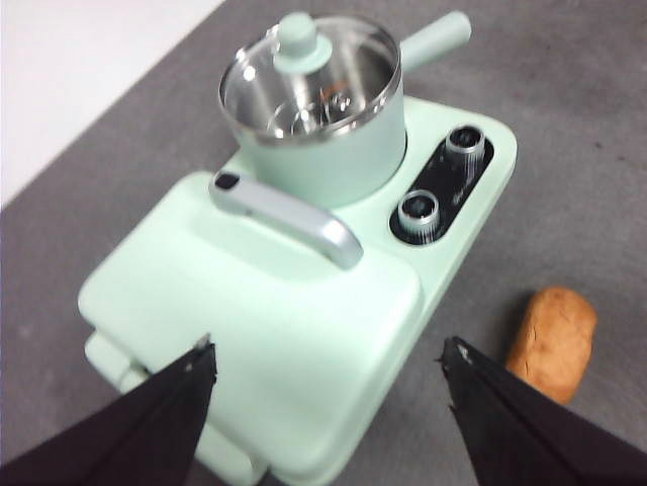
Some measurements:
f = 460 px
**Question:** Should you shift left or right to be lined up with the knob located at column 419, row 212? Answer in a sentence.
**Answer:** To line up with the knob located at column 419, row 212, the gripper must shift right.

**Question:** Compute the x-y correction (tool frame, no approach) needed to point the gripper at the potato. I need it in mm. A rough figure will do. Answer in a sentence.
**Answer:** The horizontal and vertical correction to target the potato is 154 mm right and 118 mm down.

**Question:** Give me the range from the camera to the potato. I need it in mm. A rough figure will do. Answer in a sentence.
**Answer:** The depth of the potato is 328 mm.

**Question:** Sideways move to line up with the grey handle located at column 239, row 194, please. I need it in mm. A rough figure will do. Answer in a sentence.
**Answer:** The side offset from the fingertips to the grey handle located at column 239, row 194 works out to 74 mm left.

**Question:** How far forward until the jaws are level with the grey handle located at column 239, row 194? I need it in mm. A rough figure will do. Answer in a sentence.
**Answer:** Along the tool axis, the grey handle located at column 239, row 194 sits beyond the tool tip by 247 mm.

**Question:** What distance along the pointing axis separates the jaws from the knob located at column 419, row 212? I need it in mm. A rough figure will do. Answer in a sentence.
**Answer:** Along the tool axis, the knob located at column 419, row 212 sits beyond the tool tip by 259 mm.

